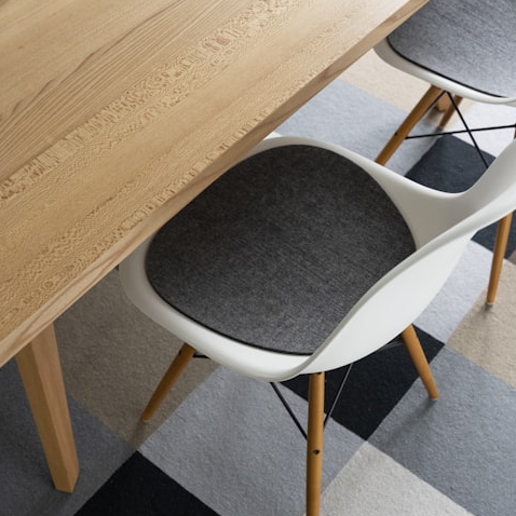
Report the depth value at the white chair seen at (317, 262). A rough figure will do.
5ft.
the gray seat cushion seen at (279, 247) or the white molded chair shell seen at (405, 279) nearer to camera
The white molded chair shell.
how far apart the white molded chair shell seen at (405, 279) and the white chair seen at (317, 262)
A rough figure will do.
1ft.
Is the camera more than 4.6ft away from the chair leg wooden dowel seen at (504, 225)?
Yes.
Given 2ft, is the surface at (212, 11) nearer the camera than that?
No.
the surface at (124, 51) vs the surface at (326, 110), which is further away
The surface at (326, 110).
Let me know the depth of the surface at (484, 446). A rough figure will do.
6ft.
